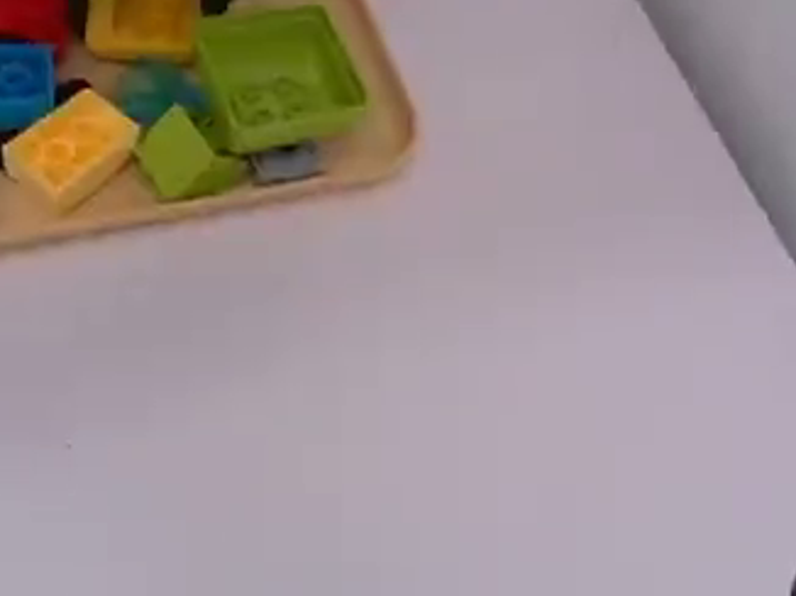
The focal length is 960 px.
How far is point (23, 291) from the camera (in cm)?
38.9
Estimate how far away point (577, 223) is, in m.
0.459
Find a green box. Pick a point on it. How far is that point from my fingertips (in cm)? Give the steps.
Where the fingertips would meet: at (351, 573), depth ≈ 9.5 cm
Green box: at (279, 74), depth ≈ 43.3 cm
Forward = object depth - fingertip depth = 43.3 - 9.5 = 33.8 cm
Right of the fingertips ≈ -3.0 cm
Down from the fingertips ≈ -10.1 cm
Straight-line distance = √(forward² + right² + down²) = √(33.8² + (-3.0)² + (-10.1)²) = 35.4 cm
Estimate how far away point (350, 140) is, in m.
0.457
